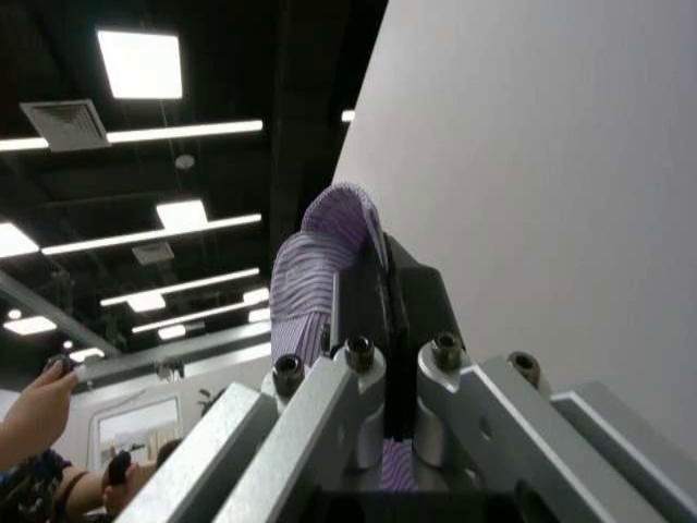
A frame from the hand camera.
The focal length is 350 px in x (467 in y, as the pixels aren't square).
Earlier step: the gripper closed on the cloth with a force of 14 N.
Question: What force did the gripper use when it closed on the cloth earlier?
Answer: The gripper closed on the cloth with a force of 14 N.

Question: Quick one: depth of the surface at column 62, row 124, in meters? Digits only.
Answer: 3.07

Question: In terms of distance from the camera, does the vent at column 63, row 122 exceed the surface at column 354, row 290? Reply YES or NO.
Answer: YES

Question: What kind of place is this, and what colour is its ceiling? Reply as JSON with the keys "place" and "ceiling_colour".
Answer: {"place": "indoor room", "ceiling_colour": "black"}

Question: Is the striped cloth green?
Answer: No, the striped cloth is purple and white.

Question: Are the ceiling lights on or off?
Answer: Switched on

